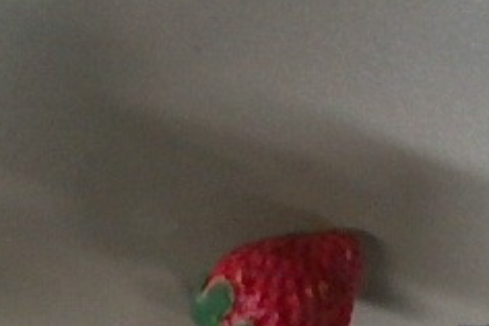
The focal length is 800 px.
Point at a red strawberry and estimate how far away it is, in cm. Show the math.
Position in the image: (273, 306)
Endpoints: (192, 314), (349, 314)
Span in the image = 349 - 192 = 157 px
Real span ≈ 3.2 cm
Depth = focal length · real span / span in the image = 800 · 3.2 / 157 = 16.3 cm
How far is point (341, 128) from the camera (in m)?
0.167
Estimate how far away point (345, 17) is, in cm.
16.1
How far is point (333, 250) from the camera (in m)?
0.167
